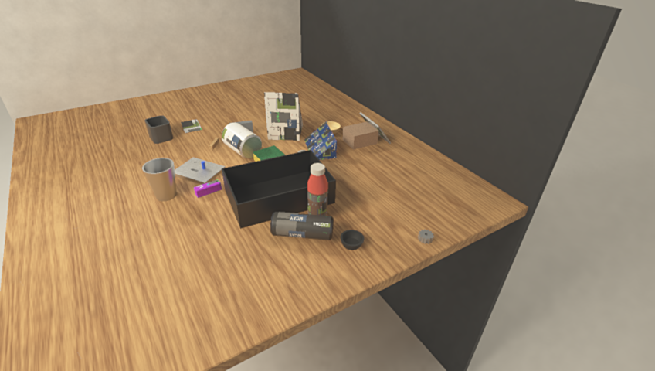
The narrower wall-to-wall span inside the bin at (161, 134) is 5.2cm.
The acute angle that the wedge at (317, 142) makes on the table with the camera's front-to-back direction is 14 deg.
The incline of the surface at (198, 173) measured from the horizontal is 2 deg.
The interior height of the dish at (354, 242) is 1.7cm.
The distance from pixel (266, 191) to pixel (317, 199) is 19.1cm.
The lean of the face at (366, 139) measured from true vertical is 0 deg.
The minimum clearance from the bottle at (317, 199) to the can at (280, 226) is 1.4cm.
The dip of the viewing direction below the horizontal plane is 36 deg.
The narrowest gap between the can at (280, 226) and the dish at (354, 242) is 1.8cm.
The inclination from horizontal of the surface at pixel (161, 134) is 90 deg.
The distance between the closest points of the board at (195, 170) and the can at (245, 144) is 5.6cm.
